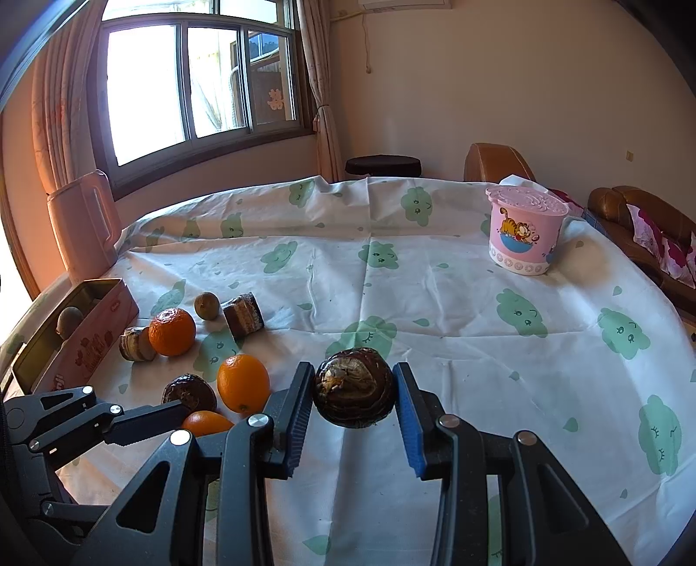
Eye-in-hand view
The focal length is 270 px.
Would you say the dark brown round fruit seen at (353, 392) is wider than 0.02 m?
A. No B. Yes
B
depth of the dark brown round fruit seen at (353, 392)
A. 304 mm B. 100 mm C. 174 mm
B
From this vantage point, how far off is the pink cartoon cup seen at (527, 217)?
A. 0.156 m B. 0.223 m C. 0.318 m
B
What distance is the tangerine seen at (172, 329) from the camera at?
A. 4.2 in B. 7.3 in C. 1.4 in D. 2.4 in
B
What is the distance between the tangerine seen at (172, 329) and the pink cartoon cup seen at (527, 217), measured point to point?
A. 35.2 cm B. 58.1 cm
A
